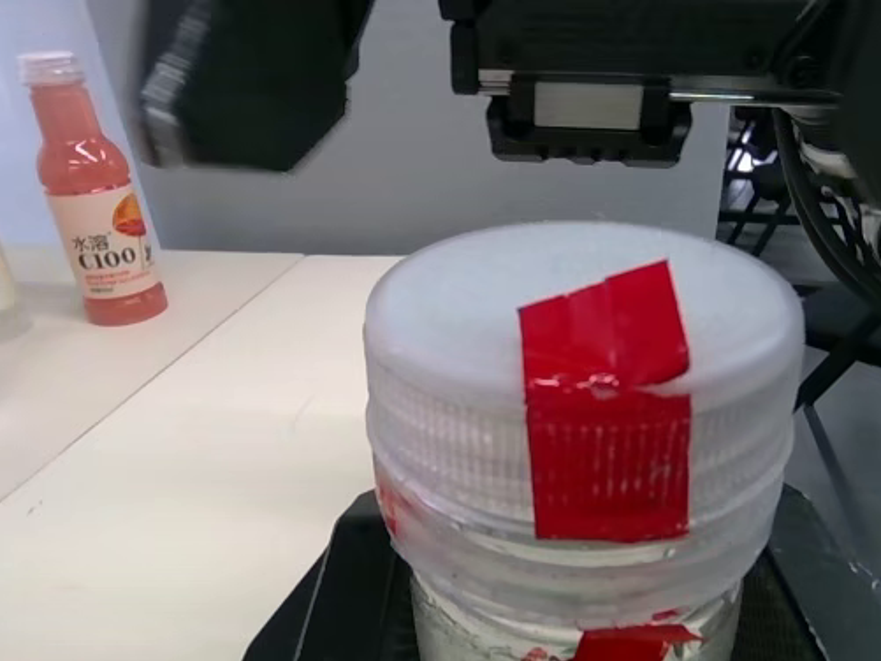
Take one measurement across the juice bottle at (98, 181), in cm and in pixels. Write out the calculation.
Physical span ≈ 5.8 cm
Opposite edges: (50, 198), (129, 172)
Span in the image = √((129 - 50)² + (198 - 172)²) = 83 px
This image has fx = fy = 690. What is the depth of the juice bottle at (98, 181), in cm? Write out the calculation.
Depth = focal length · physical span / span in the image = 690 · 5.8 / 83 = 48.2 cm
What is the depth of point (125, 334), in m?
0.529
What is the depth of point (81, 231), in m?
0.512
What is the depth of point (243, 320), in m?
0.548
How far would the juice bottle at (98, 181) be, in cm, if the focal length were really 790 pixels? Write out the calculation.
Depth = focal length · physical span / span in the image = 790 · 5.8 / 83 = 55.2 cm
